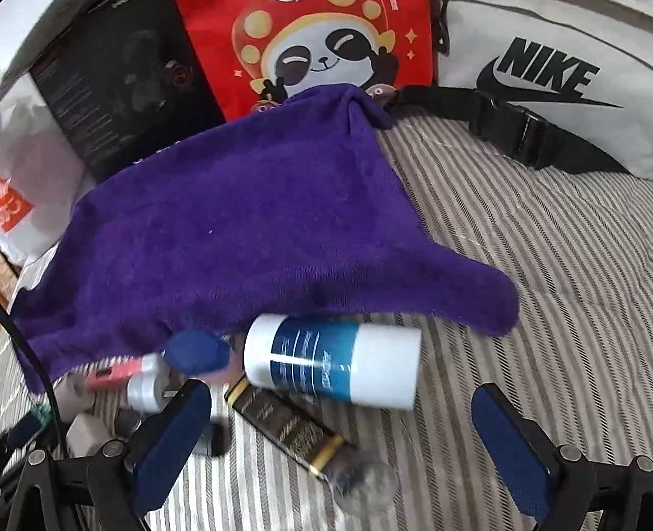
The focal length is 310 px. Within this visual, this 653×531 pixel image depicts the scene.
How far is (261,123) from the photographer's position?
0.272 m

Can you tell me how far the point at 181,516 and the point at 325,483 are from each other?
0.086 meters

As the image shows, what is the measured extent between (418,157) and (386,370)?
0.622 feet

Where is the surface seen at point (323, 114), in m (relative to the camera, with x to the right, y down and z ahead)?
(-0.004, -0.139, 0.263)

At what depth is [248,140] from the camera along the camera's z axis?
27.9 centimetres

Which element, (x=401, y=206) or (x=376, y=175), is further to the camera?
(x=376, y=175)

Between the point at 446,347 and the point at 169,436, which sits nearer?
the point at 169,436

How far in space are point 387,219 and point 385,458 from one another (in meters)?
0.118

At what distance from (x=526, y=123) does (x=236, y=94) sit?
0.876ft

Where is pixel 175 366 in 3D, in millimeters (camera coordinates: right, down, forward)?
(-75, 48, 135)

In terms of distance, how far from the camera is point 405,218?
15.1cm

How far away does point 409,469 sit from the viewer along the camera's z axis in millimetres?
113

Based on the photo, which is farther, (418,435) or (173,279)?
(173,279)

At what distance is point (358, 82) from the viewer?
10.81 inches

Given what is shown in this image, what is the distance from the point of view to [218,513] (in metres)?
0.113

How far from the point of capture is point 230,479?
0.407 feet

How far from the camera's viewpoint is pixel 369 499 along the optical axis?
108mm

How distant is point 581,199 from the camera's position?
0.182 metres

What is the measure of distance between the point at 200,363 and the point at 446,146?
24.9 centimetres

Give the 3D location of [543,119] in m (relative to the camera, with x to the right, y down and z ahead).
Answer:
(0.167, -0.120, 0.183)

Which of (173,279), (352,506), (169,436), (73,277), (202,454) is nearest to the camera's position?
(169,436)

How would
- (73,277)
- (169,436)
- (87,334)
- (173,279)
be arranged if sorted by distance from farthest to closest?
(73,277) → (173,279) → (87,334) → (169,436)

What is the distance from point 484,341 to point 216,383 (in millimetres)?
144
